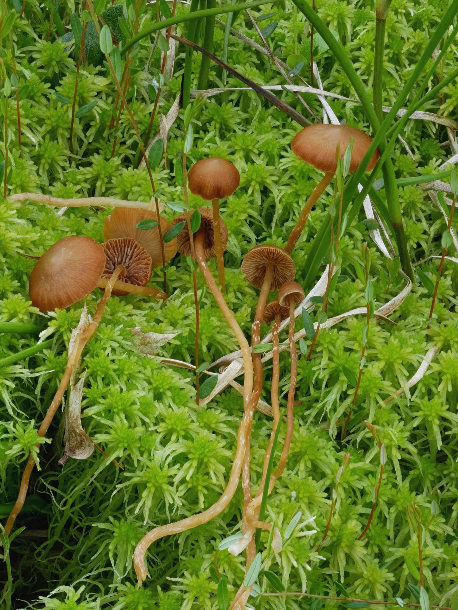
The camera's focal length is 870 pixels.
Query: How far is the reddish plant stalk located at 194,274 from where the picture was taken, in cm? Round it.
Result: 25
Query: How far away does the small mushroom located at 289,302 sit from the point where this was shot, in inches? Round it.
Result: 10
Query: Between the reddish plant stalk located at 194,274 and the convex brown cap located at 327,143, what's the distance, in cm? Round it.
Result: 5
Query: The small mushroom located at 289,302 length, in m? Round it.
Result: 0.06
